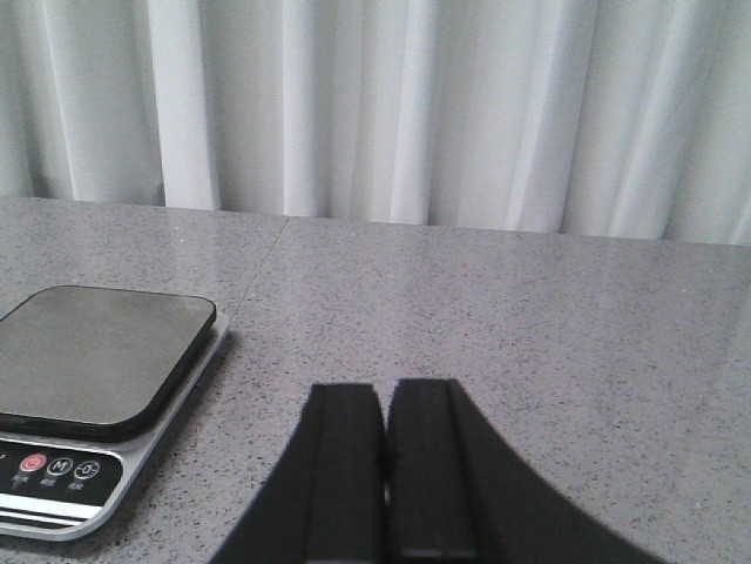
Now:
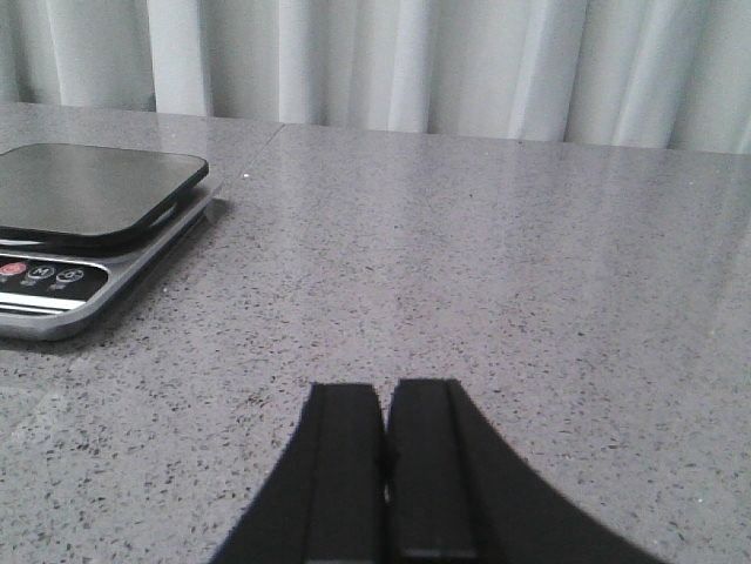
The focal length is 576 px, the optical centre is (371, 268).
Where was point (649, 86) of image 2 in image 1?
[643, 179]
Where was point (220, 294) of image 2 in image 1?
[226, 467]
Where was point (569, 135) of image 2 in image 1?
[567, 222]
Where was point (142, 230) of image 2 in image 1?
[154, 410]
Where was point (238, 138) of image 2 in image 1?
[244, 239]
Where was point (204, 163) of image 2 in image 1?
[213, 309]
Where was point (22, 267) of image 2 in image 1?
[42, 460]
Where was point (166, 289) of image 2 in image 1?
[176, 463]
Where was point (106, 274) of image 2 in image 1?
[121, 466]
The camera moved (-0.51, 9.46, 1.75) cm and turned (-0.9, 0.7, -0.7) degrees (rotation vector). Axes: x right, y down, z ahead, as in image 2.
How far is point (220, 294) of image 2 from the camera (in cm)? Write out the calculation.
Same point in image 1: (226, 467)
Lens distortion: small
With the camera's turn undone = (226, 467) rotated by (0.9, -0.7, 0.7) degrees = (217, 456)
Parallax in y = 456 − 294 = 162 px
Pixels from centre = 456 − 268 = 188 px
Depth = (focal length × move down − pixels from centre × move ahead) ÷ parallax = (576 × 9.46 − 188 × 1.75) ÷ 162 = (5448.96 − 329) ÷ 162 = 5119.96 ÷ 162 = 31.6 cm
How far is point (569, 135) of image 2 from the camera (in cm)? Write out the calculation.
Same point in image 1: (567, 222)
Lens distortion: small
With the camera's turn undone = (567, 222) rotated by (0.9, -0.7, 0.7) degrees = (560, 215)
Parallax in y = 215 − 135 = 80 px
Pixels from centre = 215 − 268 = -53 px
Depth = (focal length × move down − pixels from centre × move ahead) ÷ parallax = (576 × 9.46 − (-53) × 1.75) ÷ 80 = (5448.96 − (-92.75)) ÷ 80 = 5541.71 ÷ 80 = 69.3 cm
